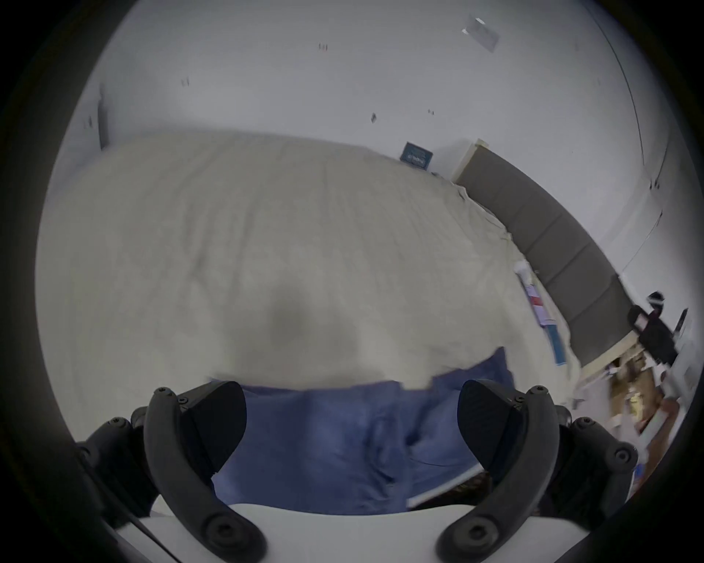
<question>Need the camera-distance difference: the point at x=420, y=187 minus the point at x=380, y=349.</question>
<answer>Along the optical axis, the point at x=420, y=187 is offset behind the point at x=380, y=349 by 46.1 centimeters.</answer>
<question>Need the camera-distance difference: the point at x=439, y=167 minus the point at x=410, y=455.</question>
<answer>Along the optical axis, the point at x=439, y=167 is offset behind the point at x=410, y=455 by 87.1 centimeters.</answer>
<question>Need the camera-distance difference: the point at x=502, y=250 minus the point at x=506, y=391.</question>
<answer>Along the optical axis, the point at x=502, y=250 is offset behind the point at x=506, y=391 by 56.8 centimeters.</answer>
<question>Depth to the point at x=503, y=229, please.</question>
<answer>The point at x=503, y=229 has a depth from the camera of 70.6 centimeters.</answer>
